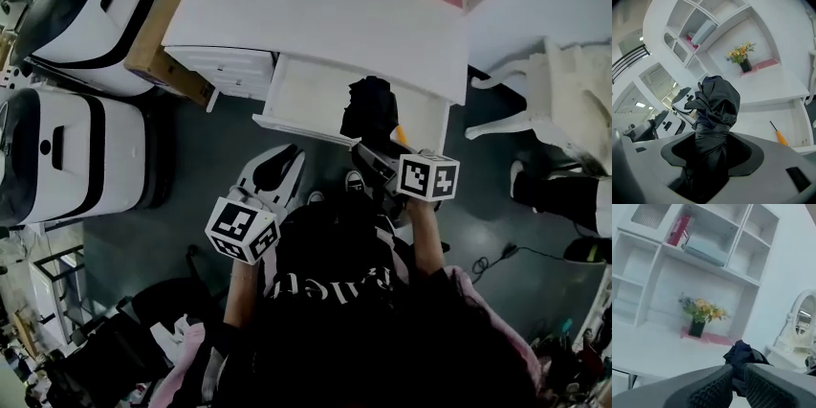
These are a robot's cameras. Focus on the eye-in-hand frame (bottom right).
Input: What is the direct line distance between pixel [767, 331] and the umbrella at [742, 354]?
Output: roughly 44.7 inches
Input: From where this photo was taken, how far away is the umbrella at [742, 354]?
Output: roughly 9.9 inches
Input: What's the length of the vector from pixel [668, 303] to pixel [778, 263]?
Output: roughly 44.5 inches
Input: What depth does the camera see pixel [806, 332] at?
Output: roughly 56.6 inches
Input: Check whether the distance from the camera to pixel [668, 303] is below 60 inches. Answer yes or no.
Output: yes
